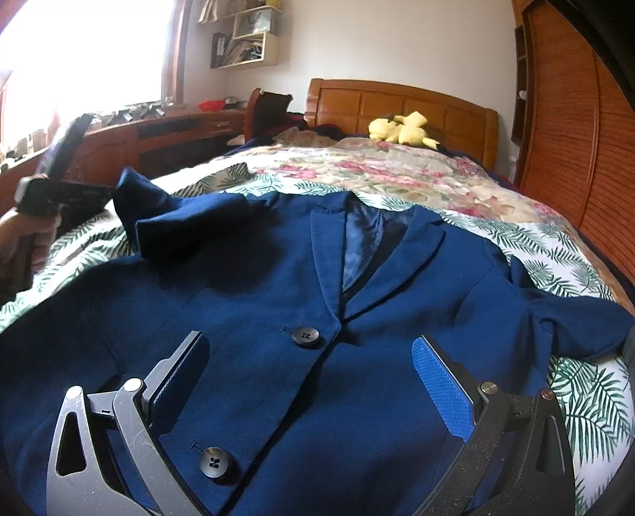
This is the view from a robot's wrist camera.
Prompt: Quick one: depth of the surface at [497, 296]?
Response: 205 millimeters.

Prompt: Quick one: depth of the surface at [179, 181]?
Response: 586 millimeters.

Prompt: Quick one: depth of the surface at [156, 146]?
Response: 1020 millimeters.

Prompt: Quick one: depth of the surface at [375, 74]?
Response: 1364 millimeters.

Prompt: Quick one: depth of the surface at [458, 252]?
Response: 289 millimeters.

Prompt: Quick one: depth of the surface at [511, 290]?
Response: 204 millimeters.

